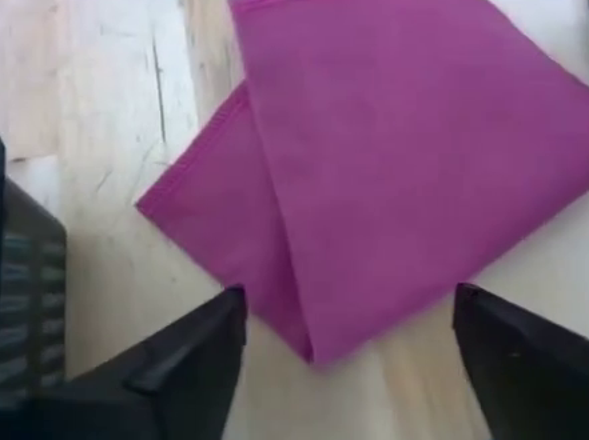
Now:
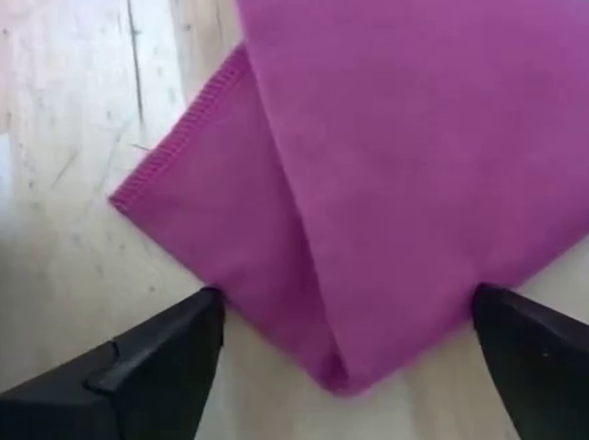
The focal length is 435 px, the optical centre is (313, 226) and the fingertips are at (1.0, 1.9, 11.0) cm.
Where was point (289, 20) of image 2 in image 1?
[282, 60]
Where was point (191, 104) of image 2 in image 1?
[204, 128]
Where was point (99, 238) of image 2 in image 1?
[129, 238]
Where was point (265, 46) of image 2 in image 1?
[262, 84]
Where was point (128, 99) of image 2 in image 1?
[154, 125]
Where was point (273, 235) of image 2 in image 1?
[267, 235]
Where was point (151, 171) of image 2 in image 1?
[169, 183]
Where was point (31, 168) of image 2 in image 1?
[74, 182]
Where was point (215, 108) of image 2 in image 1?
[223, 131]
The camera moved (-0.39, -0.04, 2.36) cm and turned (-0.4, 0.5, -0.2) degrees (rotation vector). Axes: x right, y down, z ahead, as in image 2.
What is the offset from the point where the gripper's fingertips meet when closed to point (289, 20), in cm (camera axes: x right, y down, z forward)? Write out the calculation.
In image 1: (282, 60)
Lens distortion: small
With the camera's turn undone = (282, 60) rotated by (0.4, -0.5, 0.2) degrees = (279, 56)
Disparity in y = 56 − 20 = 36 px
Pixels from centre = 56 − 226 = -170 px
Depth = (focal length × move down − pixels from centre × move ahead) / disparity = (435 × (-0.04) − (-170) × 2.36) / 36 = (-17.4 − (-401.2)) / 36 = 383.8 / 36 = 10.7 cm
Right of the camera = (x − centre x) × depth / focal length = (289 − 313) × 10.7 / 435 = -0.6 cm
Down from the camera = (y − centre y) × depth / focal length = (20 − 226) × 10.7 / 435 = -5.1 cm
From the fingertips = (right, down, depth) − fingertips = (-0.6, -5.1, 10.7) − (1.0, 1.9, 11.0) = (-1.6, -7.0, -0.3) cm
Would the fingertips close on that exact spot? no
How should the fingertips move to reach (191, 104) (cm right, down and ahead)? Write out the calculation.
In image 1: (204, 128)
Lens distortion: small
With the camera's turn undone = (204, 128) rotated by (0.4, -0.5, 0.2) degrees = (200, 124)
Disparity in y = 124 − 104 = 20 px
Pixels from centre = 124 − 226 = -102 px
Depth = (focal length × move down − pixels from centre × move ahead) / disparity = (435 × (-0.04) − (-102) × 2.36) / 20 = (-17.4 − (-240.72)) / 20 = 223.32 / 20 = 11.2 cm
Right of the camera = (x − centre x) × depth / focal length = (191 − 313) × 11.2 / 435 = -3.1 cm
Down from the camera = (y − centre y) × depth / focal length = (104 − 226) × 11.2 / 435 = -3.1 cm
From the fingertips = (right, down, depth) − fingertips = (-3.1, -3.1, 11.2) − (1.0, 1.9, 11.0) = (-4.1, -5.0, 0.2) cm
Would the fingertips close on that exact spot? no
